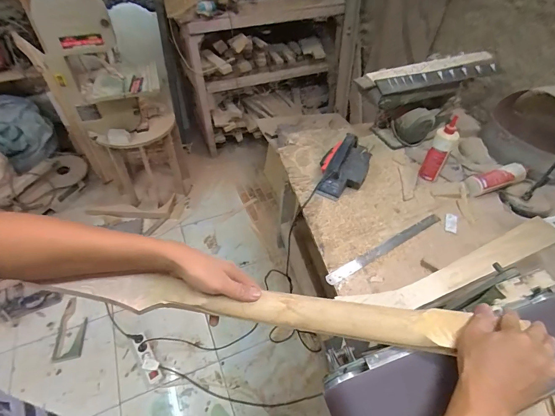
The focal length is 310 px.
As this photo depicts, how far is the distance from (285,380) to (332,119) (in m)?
1.541

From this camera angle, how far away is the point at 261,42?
6.016 ft

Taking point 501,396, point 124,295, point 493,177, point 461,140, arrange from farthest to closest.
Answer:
point 461,140
point 493,177
point 124,295
point 501,396

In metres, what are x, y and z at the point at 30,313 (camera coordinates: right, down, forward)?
(-1.108, 0.473, 1.407)

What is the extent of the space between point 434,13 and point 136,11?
157.8 cm

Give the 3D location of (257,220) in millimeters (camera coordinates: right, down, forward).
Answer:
(-122, 74, 1879)

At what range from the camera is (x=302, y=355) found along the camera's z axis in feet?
4.473

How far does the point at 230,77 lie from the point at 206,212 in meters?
0.850

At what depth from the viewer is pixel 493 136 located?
3.905 ft

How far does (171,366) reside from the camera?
1.299m

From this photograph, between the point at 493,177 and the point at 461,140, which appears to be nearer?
the point at 493,177

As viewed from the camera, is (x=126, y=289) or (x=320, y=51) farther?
(x=320, y=51)

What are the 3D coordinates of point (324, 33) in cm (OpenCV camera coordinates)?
(30.2, -111.5, 199.8)

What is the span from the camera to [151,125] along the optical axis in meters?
1.598

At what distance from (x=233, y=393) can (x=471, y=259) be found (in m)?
1.021

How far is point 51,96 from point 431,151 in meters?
1.815

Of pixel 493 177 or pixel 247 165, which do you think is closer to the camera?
pixel 493 177

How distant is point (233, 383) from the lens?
1.280 metres

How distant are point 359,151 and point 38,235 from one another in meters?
0.894

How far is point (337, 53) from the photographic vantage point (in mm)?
2130

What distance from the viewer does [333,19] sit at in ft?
6.298

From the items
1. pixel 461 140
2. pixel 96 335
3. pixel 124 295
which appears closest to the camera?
pixel 124 295

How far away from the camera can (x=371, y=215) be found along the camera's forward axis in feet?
3.167
